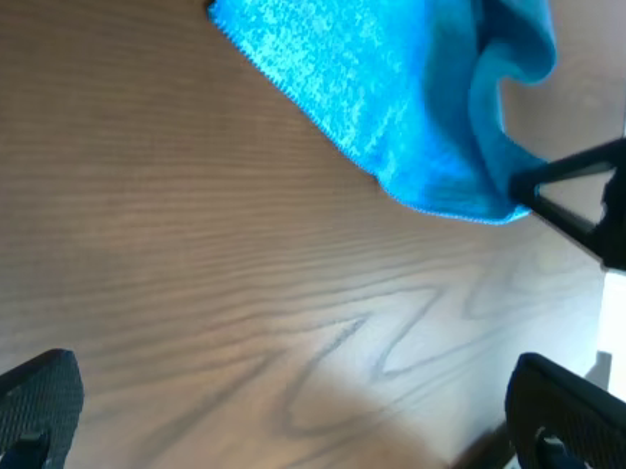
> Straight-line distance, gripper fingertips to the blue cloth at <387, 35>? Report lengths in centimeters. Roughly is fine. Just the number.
26
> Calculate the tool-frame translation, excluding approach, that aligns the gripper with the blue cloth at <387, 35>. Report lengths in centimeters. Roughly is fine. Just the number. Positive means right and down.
(6, -4)
